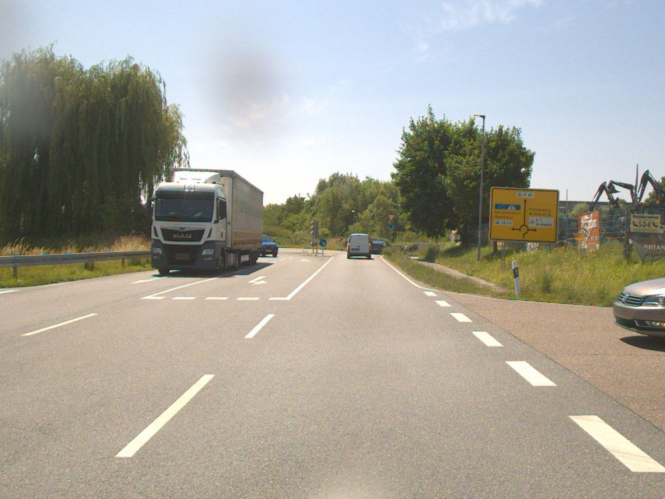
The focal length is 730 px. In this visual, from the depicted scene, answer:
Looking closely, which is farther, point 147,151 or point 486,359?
point 147,151

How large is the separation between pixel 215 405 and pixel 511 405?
273cm

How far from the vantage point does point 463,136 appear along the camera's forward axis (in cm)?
5610

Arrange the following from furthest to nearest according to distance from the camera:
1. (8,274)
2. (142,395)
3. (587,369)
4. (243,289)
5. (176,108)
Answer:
(176,108), (8,274), (243,289), (587,369), (142,395)

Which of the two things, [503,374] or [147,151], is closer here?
[503,374]

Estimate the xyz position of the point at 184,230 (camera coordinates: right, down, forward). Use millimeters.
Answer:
(-5581, -699, 27903)

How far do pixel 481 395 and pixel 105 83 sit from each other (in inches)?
1882

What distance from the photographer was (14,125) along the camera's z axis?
51890 mm

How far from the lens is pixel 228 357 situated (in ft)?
30.5

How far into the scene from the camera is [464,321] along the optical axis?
510 inches

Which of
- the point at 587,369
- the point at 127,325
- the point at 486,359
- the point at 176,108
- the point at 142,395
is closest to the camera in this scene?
the point at 142,395

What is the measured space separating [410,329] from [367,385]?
4526 millimetres

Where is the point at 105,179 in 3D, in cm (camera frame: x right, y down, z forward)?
(-1566, -459, 5146)

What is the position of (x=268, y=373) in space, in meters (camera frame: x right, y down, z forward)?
(-0.71, 1.32, 8.27)

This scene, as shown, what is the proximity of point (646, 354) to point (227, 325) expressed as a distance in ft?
21.5

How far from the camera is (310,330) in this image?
11.9m

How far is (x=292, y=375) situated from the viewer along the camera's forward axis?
8.08 metres

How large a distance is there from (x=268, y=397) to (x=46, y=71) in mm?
51014

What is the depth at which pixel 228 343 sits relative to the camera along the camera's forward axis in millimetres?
10461

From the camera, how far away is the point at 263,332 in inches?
457

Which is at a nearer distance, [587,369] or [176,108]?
[587,369]

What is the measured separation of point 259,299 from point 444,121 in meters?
42.0

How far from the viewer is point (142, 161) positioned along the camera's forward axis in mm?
53465
